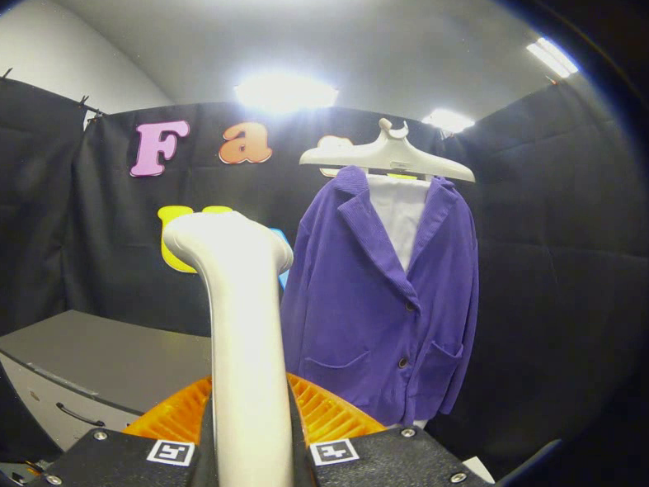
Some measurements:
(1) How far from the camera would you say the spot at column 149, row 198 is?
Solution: roughly 918 mm
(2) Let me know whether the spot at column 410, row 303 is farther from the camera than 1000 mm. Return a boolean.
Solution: false
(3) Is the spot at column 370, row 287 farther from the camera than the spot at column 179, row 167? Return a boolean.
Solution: false
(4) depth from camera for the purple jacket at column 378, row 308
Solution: roughly 457 mm
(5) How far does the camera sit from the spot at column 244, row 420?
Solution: roughly 78 mm
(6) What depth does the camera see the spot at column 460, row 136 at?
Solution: roughly 1191 mm
